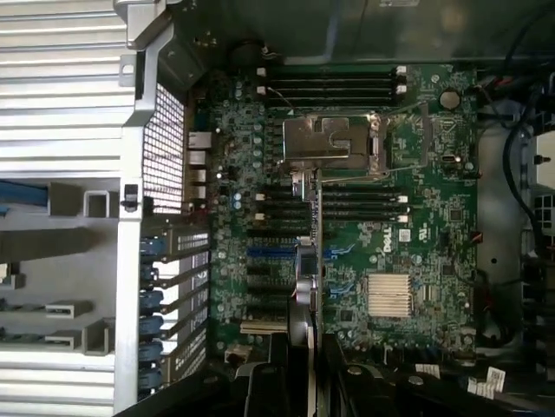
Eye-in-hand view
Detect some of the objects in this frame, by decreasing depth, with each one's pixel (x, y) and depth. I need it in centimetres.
- silver metal computer case: [104, 288]; 40.2 cm
- black cable: [472, 282]; 35.3 cm
- silver heatsink: [388, 294]; 35.2 cm
- black cable: [507, 334]; 34.6 cm
- black cable: [231, 49]; 34.5 cm

